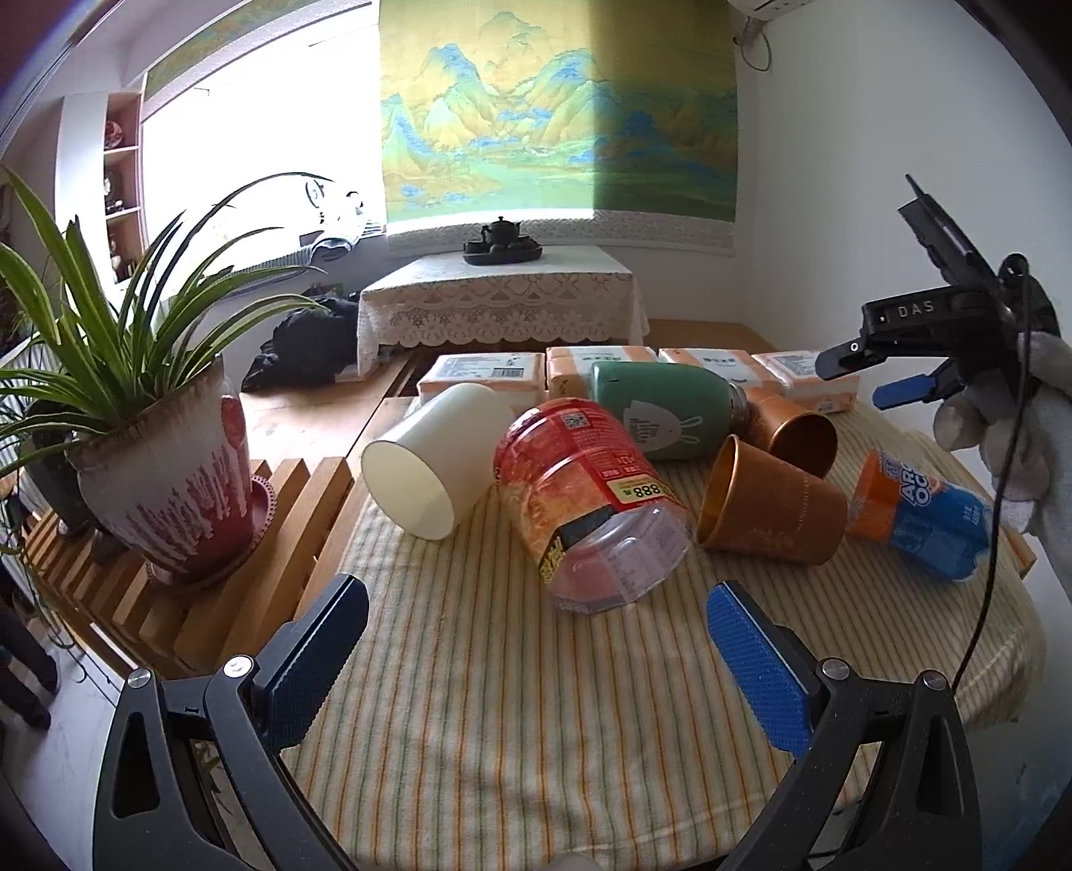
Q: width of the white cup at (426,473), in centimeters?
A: Something like 6.8 cm.
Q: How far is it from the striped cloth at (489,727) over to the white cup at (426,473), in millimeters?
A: Best guess: 139 mm.
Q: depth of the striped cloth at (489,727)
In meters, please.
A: It's roughly 0.161 m from the lens.
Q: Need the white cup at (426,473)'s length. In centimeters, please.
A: Approximately 11.2 cm.
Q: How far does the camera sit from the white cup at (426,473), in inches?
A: The depth is 8.9 in.
